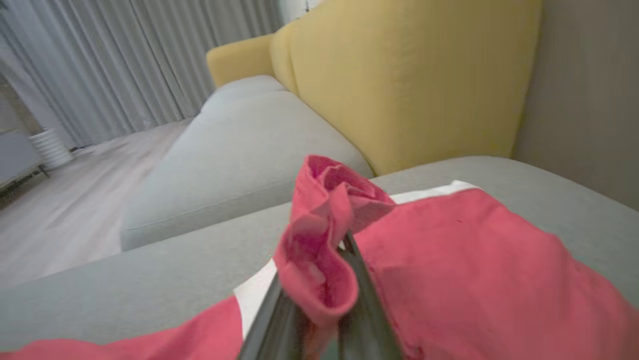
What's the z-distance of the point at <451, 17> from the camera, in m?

0.363 metres

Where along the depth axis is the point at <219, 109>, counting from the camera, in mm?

1145 millimetres

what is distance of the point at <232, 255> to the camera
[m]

0.277 metres

